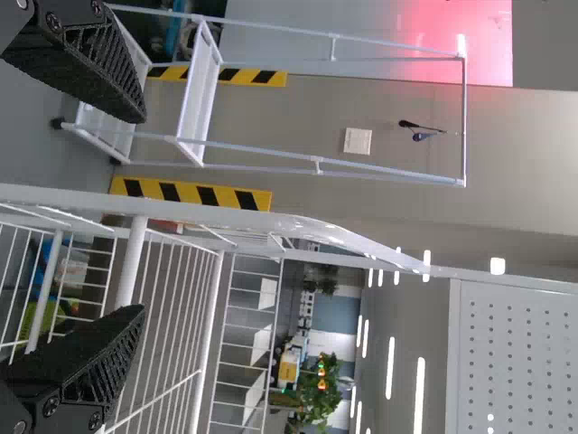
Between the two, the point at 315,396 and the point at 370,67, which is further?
the point at 315,396

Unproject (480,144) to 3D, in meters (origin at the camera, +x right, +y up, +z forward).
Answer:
(0.853, 0.309, 1.569)

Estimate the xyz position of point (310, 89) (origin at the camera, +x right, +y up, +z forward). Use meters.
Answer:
(0.106, 0.601, 1.724)

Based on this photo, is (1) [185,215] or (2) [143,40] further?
(2) [143,40]

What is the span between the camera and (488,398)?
0.472m

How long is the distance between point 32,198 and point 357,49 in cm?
175.2

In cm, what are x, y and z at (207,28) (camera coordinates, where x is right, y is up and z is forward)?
(-33.9, 77.4, 147.3)

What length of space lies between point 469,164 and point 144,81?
5.301ft

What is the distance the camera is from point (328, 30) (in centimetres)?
182.7

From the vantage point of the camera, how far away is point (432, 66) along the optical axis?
1.708 metres

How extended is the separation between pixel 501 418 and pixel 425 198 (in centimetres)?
116.7

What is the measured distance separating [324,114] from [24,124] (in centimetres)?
119.2

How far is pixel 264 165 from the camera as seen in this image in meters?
1.647

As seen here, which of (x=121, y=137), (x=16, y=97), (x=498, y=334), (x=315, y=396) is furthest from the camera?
(x=315, y=396)

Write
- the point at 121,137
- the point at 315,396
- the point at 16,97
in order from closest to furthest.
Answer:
the point at 16,97, the point at 121,137, the point at 315,396

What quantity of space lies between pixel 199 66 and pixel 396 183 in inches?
38.84

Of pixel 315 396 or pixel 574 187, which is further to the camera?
pixel 315 396

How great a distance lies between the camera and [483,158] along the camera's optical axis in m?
1.551

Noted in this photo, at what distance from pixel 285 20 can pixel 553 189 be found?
150.9 centimetres

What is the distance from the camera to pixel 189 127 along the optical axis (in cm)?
145.6

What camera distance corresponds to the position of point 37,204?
0.306m

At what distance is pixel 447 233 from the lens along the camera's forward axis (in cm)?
166.5

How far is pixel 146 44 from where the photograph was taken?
1.884 meters
